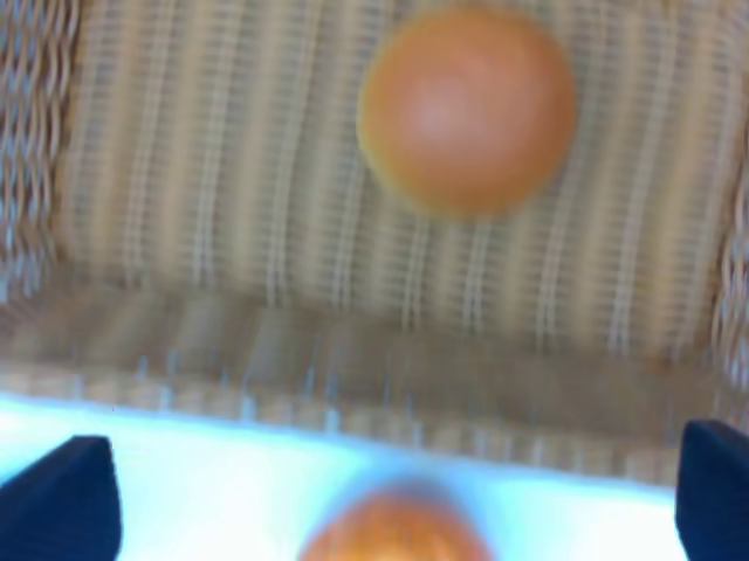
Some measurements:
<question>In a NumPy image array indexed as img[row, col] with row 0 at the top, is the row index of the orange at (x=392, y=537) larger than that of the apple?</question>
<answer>Yes</answer>
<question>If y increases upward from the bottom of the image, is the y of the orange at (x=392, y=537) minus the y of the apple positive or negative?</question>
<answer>Negative</answer>
